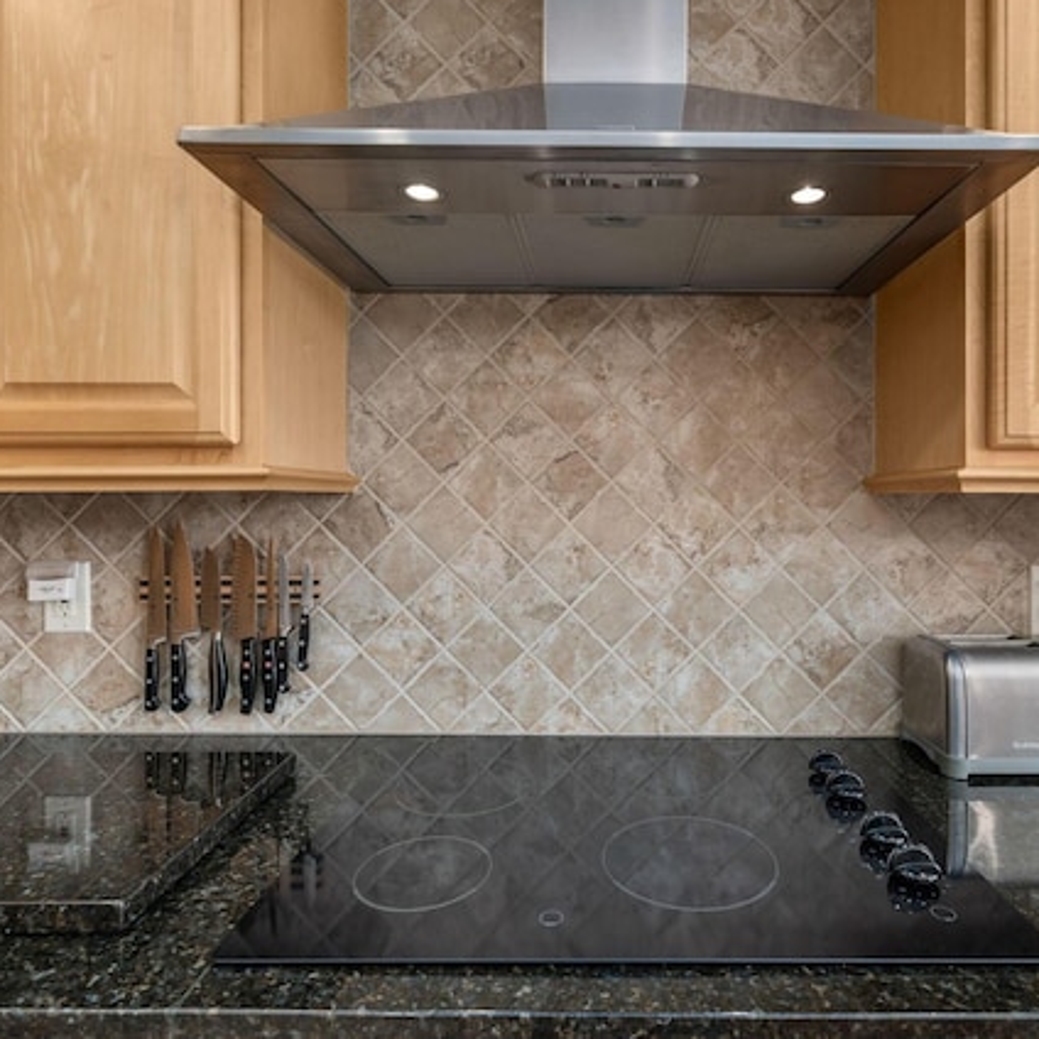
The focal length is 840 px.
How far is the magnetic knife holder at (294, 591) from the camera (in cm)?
141.6
